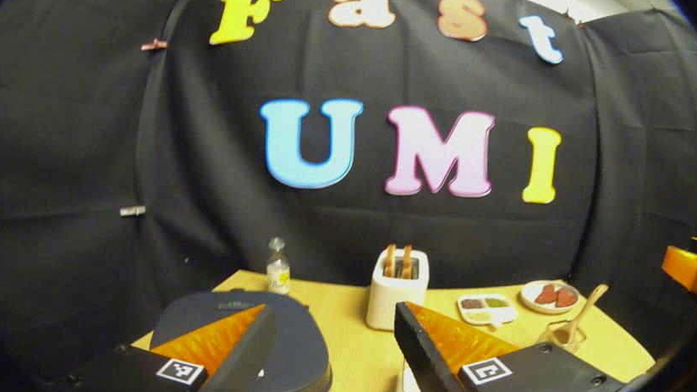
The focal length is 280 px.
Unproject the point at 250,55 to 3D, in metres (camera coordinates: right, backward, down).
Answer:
(-0.354, -0.819, -0.583)

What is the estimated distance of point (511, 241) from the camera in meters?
0.840

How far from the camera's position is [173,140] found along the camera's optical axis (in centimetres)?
84.6

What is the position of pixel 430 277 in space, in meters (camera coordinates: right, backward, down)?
(0.285, -0.864, 0.319)

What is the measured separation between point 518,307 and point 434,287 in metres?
0.321

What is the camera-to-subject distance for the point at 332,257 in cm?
87.3

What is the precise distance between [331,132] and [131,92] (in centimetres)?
79.7

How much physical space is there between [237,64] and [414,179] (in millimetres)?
789

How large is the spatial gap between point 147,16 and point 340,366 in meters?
1.483

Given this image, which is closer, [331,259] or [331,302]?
[331,302]

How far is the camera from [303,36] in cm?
80.7

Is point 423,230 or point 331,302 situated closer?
point 331,302

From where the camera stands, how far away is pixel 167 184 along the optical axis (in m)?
0.844

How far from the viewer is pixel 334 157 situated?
33.32 inches

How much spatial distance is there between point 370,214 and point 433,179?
24.0 centimetres

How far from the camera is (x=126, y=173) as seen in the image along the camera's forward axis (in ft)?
2.415

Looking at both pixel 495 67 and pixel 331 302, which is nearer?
pixel 331 302

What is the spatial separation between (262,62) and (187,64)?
1.080ft

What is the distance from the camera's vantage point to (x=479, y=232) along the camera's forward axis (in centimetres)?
84.4

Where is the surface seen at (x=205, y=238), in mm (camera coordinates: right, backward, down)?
(-512, -871, 180)

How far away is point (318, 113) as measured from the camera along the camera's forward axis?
0.834 metres
